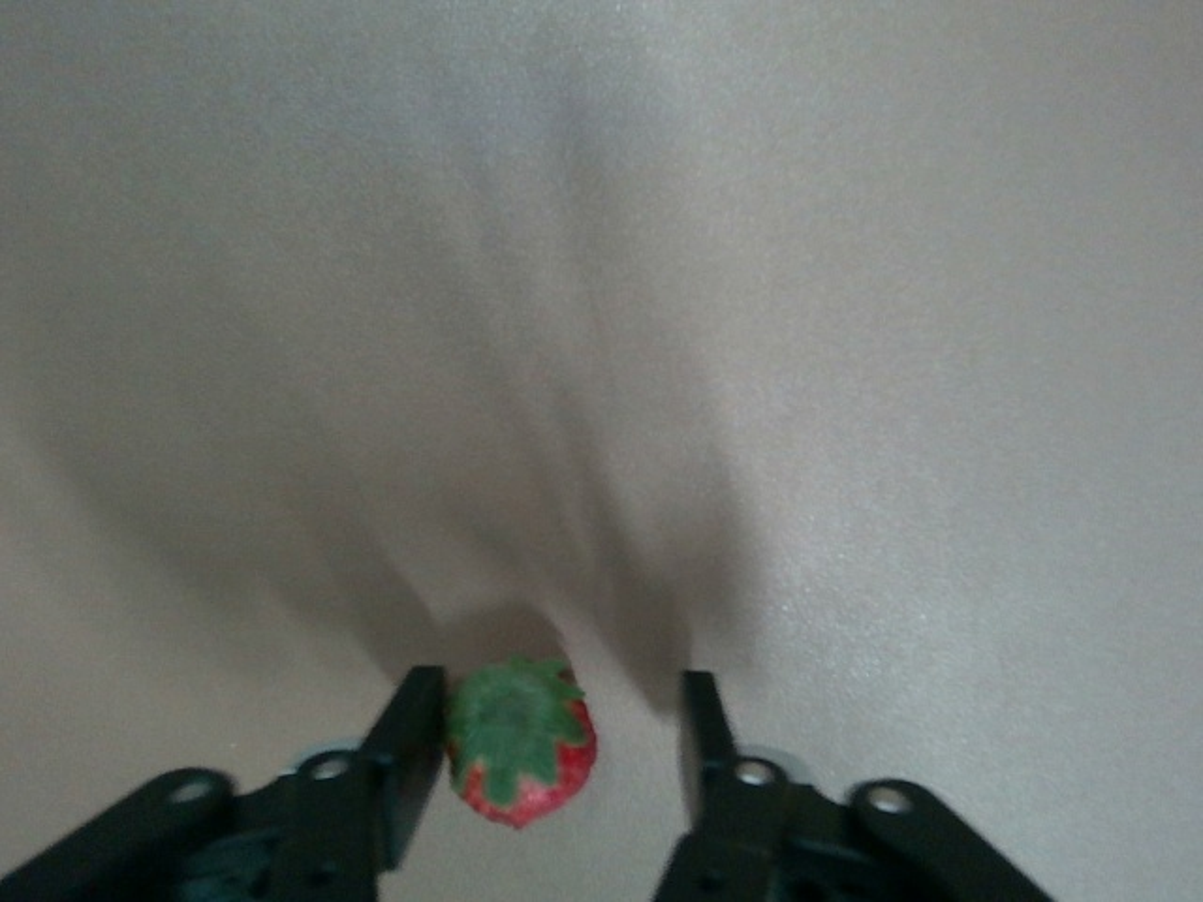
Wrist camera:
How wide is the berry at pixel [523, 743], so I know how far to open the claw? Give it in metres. 0.030 metres
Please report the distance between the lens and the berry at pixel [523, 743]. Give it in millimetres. 138 millimetres
